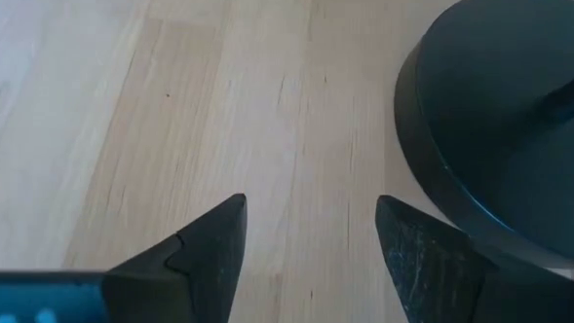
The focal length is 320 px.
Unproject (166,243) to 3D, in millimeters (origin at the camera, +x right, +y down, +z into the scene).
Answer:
(-28, 19, 72)

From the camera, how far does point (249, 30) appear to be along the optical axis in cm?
18.8

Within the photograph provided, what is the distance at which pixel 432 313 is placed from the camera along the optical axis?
2.92 inches

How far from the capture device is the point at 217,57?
17.9 centimetres

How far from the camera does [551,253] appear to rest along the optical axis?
133 mm

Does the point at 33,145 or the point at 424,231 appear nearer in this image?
the point at 424,231

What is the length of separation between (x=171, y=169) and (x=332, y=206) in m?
0.080

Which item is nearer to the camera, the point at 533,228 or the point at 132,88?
the point at 533,228

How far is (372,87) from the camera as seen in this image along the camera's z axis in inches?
7.17

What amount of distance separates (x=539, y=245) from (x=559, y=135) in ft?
0.183

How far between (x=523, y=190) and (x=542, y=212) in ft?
0.037

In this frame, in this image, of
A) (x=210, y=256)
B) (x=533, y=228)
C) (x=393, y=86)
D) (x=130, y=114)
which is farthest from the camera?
(x=393, y=86)

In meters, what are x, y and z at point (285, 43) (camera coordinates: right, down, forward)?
(-0.001, -0.070, 0.187)

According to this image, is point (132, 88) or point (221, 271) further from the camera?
point (132, 88)

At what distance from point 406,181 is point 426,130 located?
30 millimetres

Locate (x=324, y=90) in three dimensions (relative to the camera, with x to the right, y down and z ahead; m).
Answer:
(0.021, -0.039, 0.178)

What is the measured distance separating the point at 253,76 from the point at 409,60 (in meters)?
0.086

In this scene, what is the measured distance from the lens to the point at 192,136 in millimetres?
160

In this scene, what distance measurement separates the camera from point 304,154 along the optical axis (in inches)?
6.42

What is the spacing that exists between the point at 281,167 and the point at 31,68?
0.143 meters

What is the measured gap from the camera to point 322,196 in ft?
0.512

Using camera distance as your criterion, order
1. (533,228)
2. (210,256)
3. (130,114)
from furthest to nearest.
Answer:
1. (130,114)
2. (533,228)
3. (210,256)

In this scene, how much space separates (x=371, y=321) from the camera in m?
0.138
